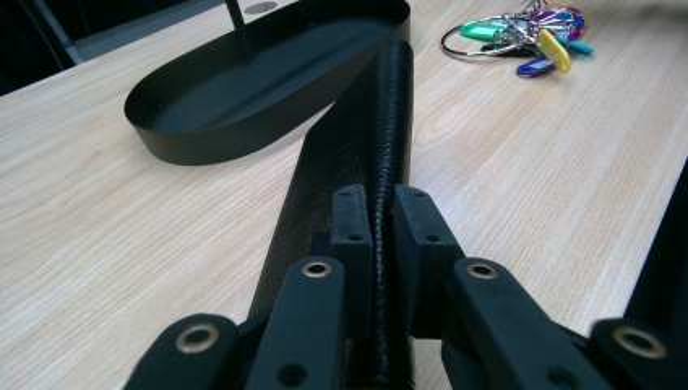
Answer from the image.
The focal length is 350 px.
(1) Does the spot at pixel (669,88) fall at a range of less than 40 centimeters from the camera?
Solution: Yes.
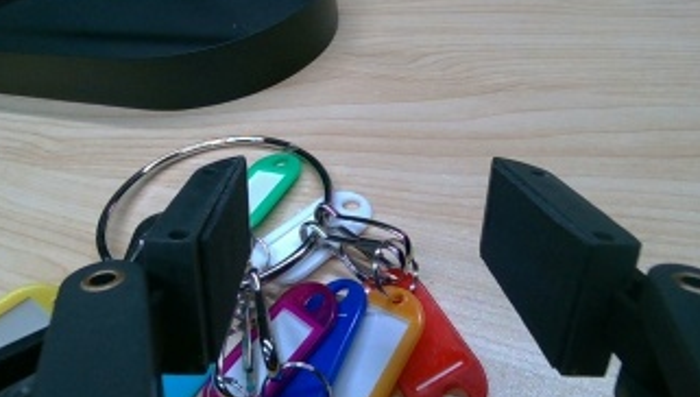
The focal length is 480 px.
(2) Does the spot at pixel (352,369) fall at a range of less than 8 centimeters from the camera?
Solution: No.
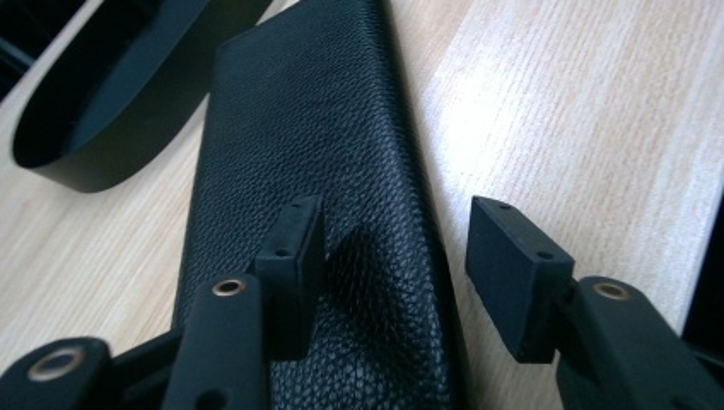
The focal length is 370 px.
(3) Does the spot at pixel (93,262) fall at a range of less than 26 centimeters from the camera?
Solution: Yes.
